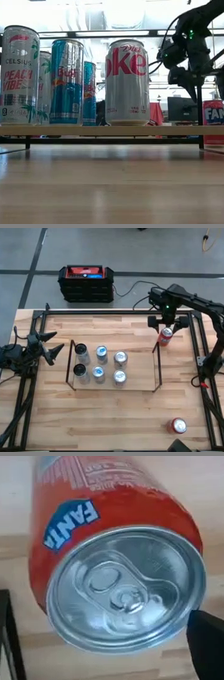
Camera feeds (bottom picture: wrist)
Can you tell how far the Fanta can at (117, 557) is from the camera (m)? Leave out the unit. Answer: 0.114
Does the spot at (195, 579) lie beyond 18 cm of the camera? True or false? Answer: False.
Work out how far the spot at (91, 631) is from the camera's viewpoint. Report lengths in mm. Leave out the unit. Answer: 124
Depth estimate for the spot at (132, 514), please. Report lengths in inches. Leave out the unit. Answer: 4.2
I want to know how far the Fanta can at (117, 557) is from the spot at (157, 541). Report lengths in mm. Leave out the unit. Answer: 15
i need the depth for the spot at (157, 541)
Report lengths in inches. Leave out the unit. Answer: 4.5
